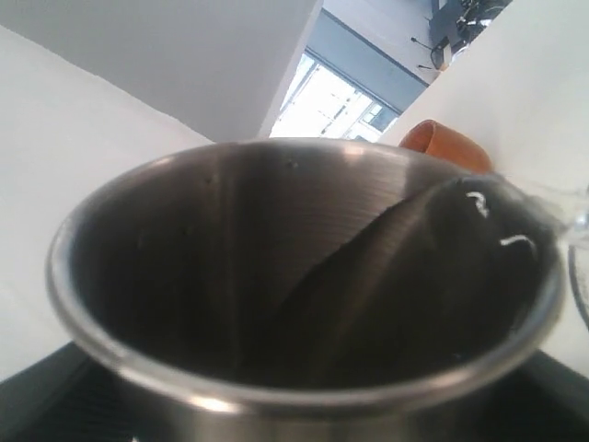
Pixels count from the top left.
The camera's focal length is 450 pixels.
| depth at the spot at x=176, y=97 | 46.8 inches |
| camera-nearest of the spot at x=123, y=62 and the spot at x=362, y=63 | the spot at x=123, y=62 |
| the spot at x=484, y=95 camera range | 20.7 inches |
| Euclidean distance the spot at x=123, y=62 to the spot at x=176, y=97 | 7.9 inches |
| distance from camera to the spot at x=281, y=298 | 5.8 inches |
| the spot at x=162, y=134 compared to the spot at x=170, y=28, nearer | the spot at x=162, y=134 |
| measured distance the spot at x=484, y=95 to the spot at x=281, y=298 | 18.3 inches |
